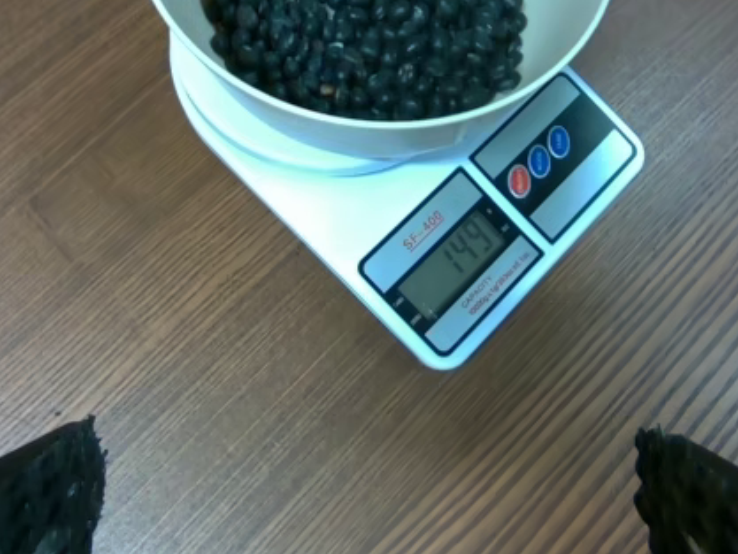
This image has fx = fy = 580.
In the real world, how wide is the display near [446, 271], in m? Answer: 0.020 m
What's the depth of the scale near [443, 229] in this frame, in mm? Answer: 256 mm
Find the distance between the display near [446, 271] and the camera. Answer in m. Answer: 0.253 m
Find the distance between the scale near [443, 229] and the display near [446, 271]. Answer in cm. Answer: 1.9 cm
